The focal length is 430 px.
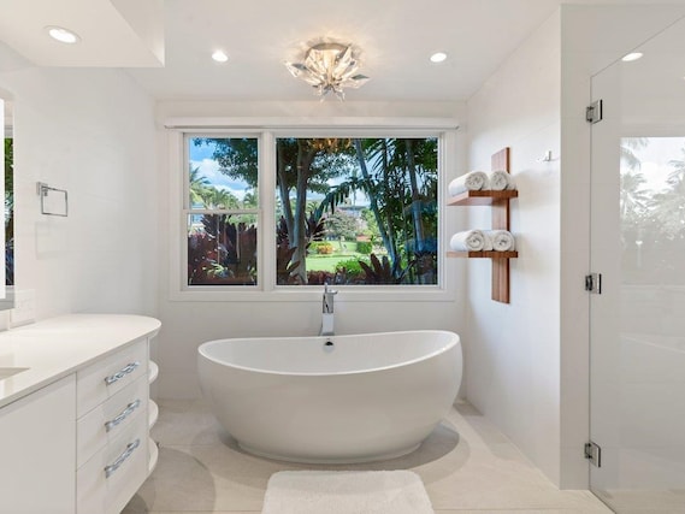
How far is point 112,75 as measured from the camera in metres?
2.66

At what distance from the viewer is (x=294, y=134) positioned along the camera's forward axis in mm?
3515

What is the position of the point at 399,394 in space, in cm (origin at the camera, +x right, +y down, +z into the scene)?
(30, 73, 231)

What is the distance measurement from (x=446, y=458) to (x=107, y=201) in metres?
2.56

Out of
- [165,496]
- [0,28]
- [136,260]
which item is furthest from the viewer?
[136,260]

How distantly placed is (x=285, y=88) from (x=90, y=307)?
1.97 metres

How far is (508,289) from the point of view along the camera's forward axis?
9.02 ft

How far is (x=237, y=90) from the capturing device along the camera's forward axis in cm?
318

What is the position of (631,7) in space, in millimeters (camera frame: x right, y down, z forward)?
(1410, -1218, 2155)

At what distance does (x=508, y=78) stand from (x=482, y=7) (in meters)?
0.66

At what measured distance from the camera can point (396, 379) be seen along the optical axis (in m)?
2.29

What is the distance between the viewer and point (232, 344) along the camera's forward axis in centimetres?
300

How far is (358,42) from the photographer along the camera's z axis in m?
2.49

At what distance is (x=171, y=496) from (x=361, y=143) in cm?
281

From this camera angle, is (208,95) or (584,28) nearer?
(584,28)

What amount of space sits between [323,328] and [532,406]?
4.90 feet

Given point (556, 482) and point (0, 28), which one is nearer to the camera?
point (0, 28)

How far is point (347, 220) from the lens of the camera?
3.63 m

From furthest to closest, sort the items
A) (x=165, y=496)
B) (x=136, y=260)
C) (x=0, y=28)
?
(x=136, y=260) → (x=165, y=496) → (x=0, y=28)

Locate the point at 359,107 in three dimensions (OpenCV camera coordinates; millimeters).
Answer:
(130, -1177, 3401)

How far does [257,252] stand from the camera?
3510 mm

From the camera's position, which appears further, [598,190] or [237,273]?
[237,273]

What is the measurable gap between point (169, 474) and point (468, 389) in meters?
2.27
